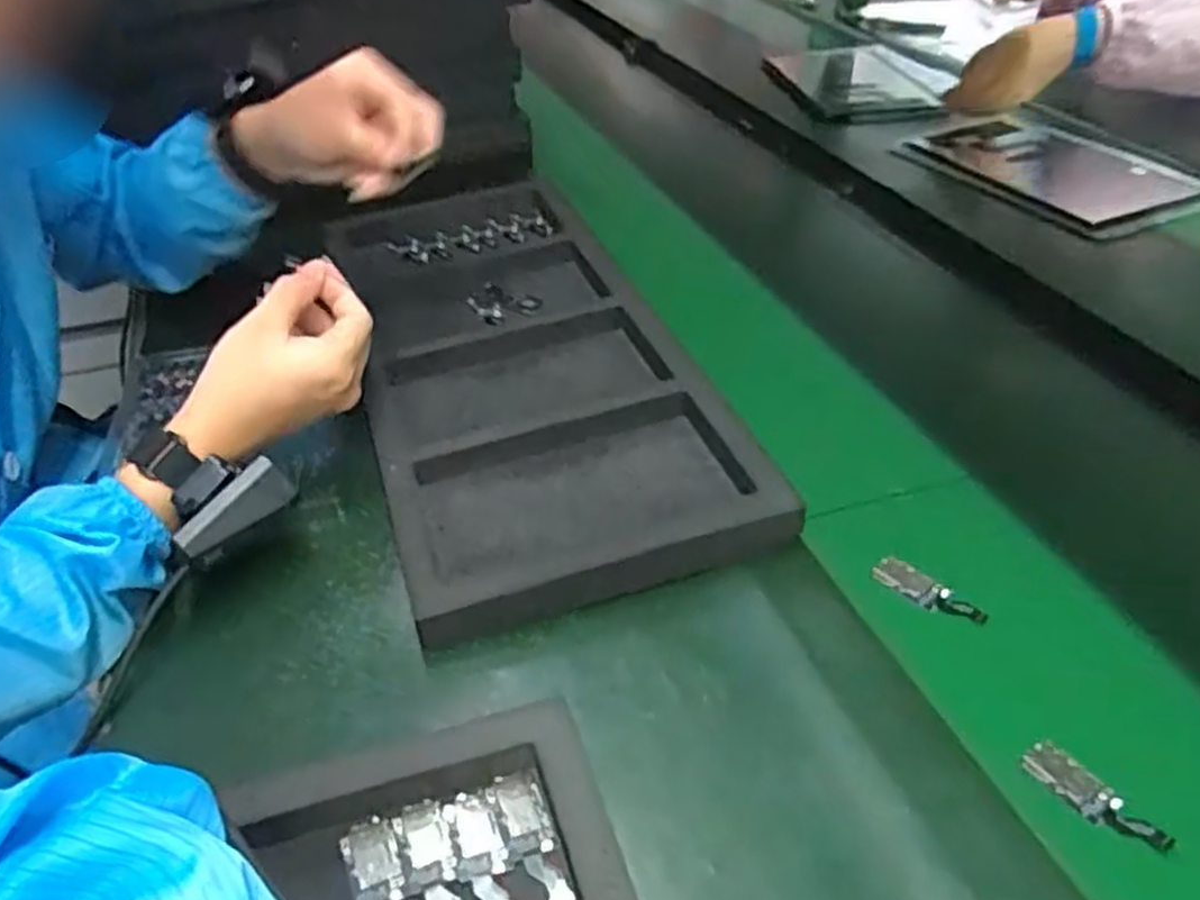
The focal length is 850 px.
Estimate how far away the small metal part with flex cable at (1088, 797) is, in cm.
37.5
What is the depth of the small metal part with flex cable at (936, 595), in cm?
47.1
